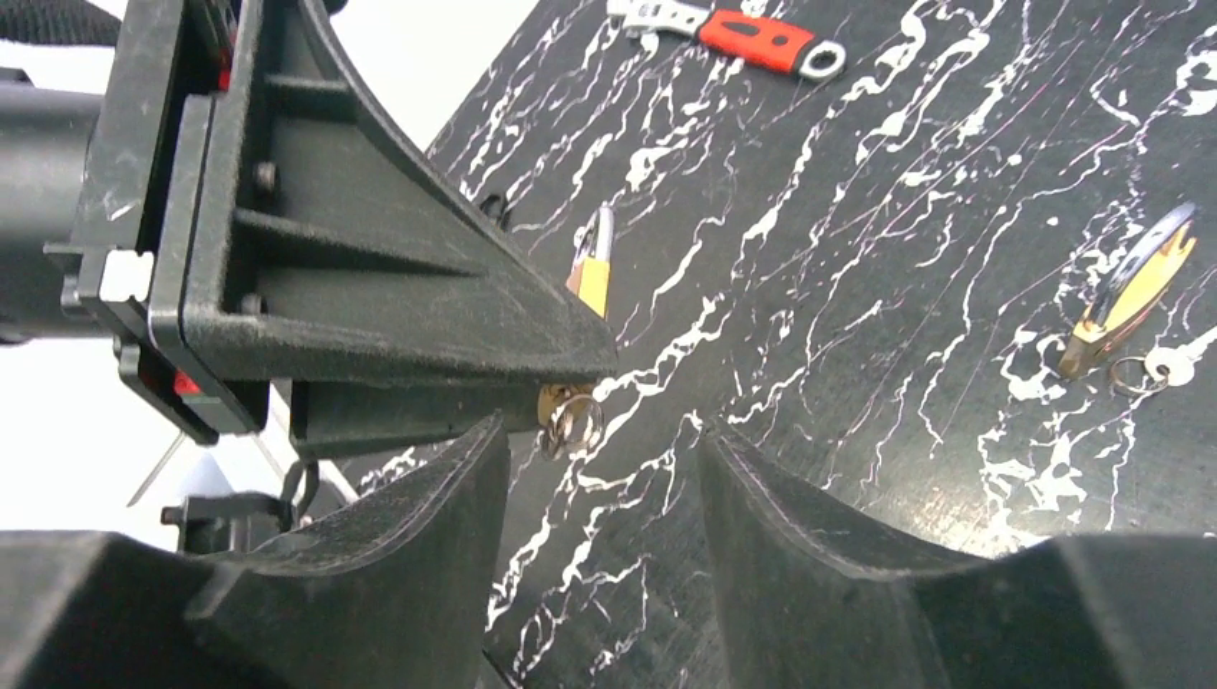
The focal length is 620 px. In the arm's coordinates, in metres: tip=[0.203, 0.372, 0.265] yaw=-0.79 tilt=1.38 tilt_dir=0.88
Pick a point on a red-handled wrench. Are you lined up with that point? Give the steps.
Red-handled wrench: pixel (779, 46)
Going straight down, the gripper lands at: (576, 424)
Offset right in the picture ~ 0.053 m
Offset up in the picture ~ 0.373 m
Picture right, in the arm's axes = (cos(yaw), sin(yaw)) = (cos(-0.79), sin(-0.79)) = (0.704, -0.710)
Picture up, in the arm's axes = (-sin(yaw), cos(yaw)) = (0.710, 0.704)
Move = offset right * picture right + offset up * picture up = 0.053 * (0.704, -0.710) + 0.373 * (0.710, 0.704) = (0.302, 0.225) m
Goal = tip + move = (0.203, 0.372) + (0.302, 0.225) = (0.505, 0.597) m
Distance to move = sqrt(0.302**2 + 0.225**2) = 0.377 m
Lined up (within 0.02 m)? 0.377 >= 0.02, so no
